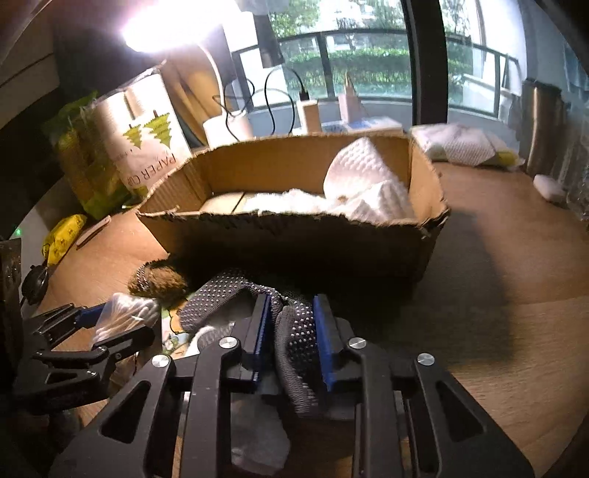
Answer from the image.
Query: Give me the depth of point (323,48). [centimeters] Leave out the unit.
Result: 121
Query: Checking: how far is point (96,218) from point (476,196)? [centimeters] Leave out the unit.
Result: 65
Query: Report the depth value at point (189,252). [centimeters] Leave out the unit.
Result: 20
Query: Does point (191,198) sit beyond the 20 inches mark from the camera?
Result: No.
